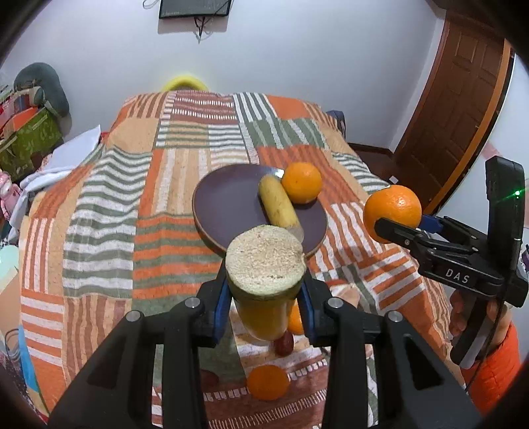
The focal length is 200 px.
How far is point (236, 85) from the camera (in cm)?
112.0
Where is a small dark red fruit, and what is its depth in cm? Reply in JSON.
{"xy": [284, 343], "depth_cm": 16.6}
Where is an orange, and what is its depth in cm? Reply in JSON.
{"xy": [303, 182], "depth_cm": 29.2}
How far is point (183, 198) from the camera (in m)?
0.284
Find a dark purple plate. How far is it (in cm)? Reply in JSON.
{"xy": [228, 205], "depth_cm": 28.3}
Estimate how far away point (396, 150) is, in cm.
181.5
